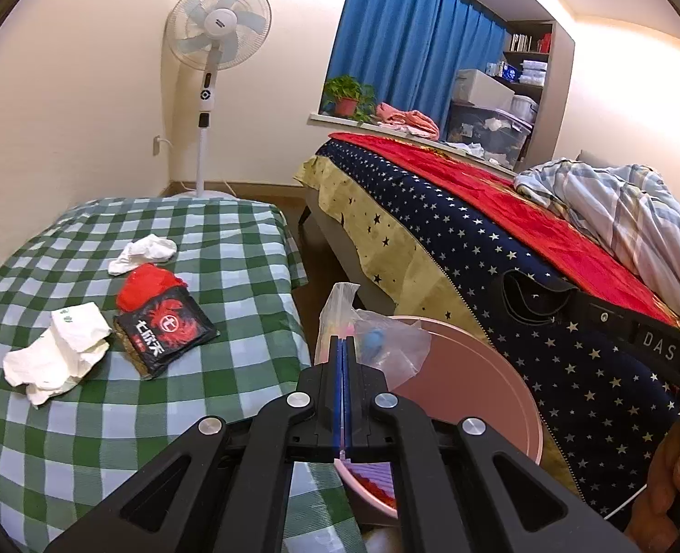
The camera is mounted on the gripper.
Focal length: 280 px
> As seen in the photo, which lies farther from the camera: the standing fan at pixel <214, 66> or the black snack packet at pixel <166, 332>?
standing fan
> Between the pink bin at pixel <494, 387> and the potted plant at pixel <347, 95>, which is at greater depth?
potted plant
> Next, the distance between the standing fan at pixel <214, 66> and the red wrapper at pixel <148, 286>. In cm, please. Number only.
116.8
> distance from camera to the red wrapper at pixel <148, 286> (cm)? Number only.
24.0
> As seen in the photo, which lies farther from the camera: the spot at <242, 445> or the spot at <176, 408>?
spot at <176, 408>
